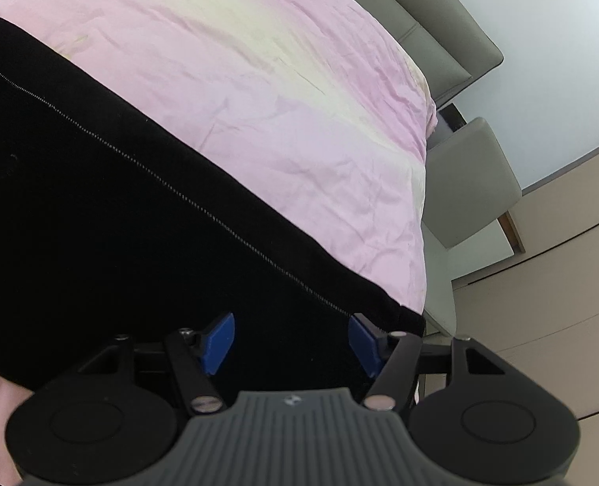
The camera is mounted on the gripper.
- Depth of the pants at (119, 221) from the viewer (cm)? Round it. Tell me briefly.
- Roughly 18 centimeters from the viewpoint.
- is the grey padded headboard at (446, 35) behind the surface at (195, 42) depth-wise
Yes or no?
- Yes.
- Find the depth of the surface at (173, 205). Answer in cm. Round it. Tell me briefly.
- That's 21 centimeters.
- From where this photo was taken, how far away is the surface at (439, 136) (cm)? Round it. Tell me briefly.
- Around 106 centimeters.
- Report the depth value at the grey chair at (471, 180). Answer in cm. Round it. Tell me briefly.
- Its depth is about 90 centimeters.
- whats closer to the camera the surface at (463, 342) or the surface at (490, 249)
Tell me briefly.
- The surface at (463, 342) is nearer the lens.
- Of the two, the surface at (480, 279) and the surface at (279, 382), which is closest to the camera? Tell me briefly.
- The surface at (279, 382) sits closer.
